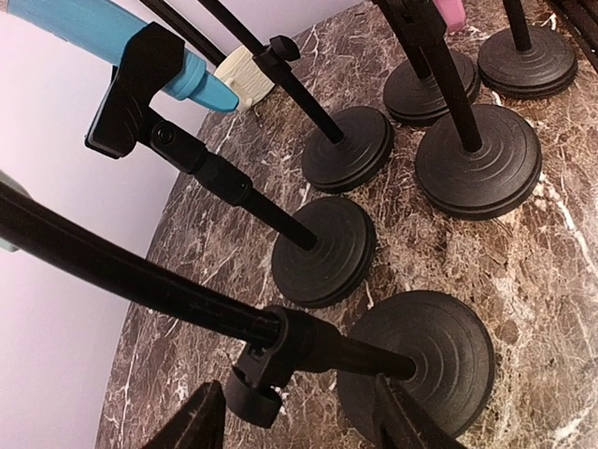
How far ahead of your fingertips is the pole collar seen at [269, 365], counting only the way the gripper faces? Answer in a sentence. Along the tool axis, the pole collar seen at [269, 365] sits beyond the tool tip by 0.010 m.
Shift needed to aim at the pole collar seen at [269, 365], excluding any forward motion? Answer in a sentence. The horizontal and vertical correction to target the pole collar seen at [269, 365] is 0.010 m to the left and 0.004 m up.
